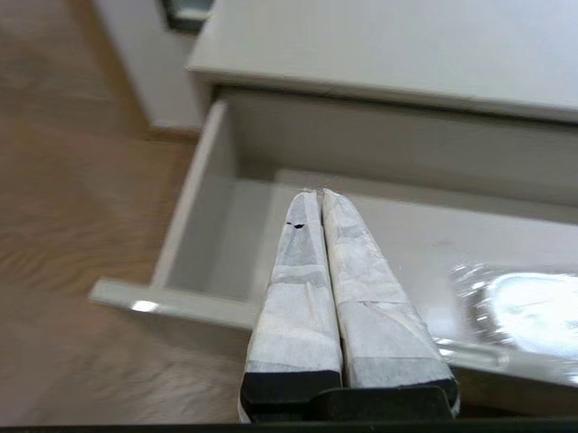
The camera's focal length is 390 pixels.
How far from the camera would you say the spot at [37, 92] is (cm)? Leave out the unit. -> 133.6
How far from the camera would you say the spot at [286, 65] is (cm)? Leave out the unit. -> 47.0
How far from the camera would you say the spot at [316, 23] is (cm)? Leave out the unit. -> 50.8
